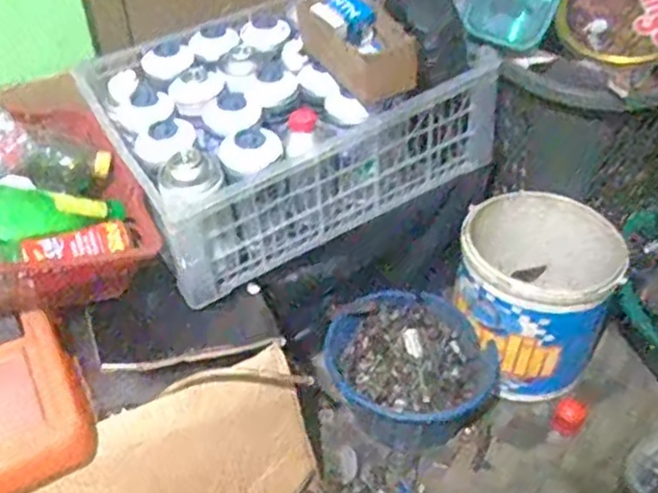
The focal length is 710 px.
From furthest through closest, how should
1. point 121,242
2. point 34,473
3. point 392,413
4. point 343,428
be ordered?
point 343,428, point 392,413, point 121,242, point 34,473

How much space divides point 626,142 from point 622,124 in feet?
0.084

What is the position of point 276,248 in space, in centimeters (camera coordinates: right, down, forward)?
(-5.9, 0.3, 78.5)

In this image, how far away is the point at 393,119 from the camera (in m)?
0.775

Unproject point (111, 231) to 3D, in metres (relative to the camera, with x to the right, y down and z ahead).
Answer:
(-0.223, -0.015, 0.716)

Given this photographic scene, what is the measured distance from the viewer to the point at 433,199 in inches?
34.48

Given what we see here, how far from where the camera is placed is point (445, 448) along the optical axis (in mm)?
828

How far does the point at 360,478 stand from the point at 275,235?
294mm

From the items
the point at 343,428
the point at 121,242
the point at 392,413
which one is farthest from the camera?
the point at 343,428

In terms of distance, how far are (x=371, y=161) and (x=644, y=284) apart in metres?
0.346

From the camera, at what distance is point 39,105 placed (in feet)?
2.664

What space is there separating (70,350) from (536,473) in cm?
53.7

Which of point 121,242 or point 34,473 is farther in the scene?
point 121,242

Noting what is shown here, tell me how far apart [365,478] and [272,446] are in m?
0.127

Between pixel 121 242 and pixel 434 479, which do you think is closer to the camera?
pixel 121 242

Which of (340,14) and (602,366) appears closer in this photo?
(340,14)

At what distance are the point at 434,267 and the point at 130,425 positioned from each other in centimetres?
41.1

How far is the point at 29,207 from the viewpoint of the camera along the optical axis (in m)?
0.735

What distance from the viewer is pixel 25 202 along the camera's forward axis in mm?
733

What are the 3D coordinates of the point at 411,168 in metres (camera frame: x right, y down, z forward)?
(0.097, -0.092, 0.841)

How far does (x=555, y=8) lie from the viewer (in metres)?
0.793

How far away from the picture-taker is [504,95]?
82.5cm

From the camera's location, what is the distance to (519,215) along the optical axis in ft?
2.983
